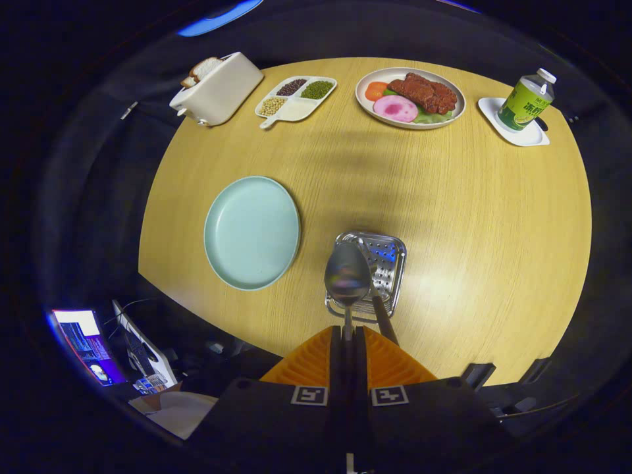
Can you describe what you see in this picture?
I see a light wooden table with a toaster, a divided dish of beans or grains, a plate of food, a bottle on a small white dish, an empty pale blue-green plate and a metal tray near my gripper.
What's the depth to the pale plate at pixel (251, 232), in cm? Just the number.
37.3
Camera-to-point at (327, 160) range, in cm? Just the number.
34.2
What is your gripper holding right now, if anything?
A metal spoon or ladle.
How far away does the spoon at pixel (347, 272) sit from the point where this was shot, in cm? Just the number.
13.9
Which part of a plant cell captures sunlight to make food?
The chloroplast.
